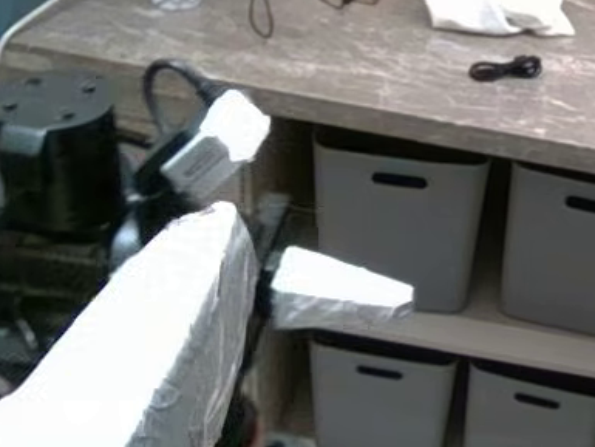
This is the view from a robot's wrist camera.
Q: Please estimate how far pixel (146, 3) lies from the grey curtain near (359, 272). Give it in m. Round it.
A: I can't see the grey curtain here.
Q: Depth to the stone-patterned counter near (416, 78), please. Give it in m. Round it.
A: That's 1.3 metres.
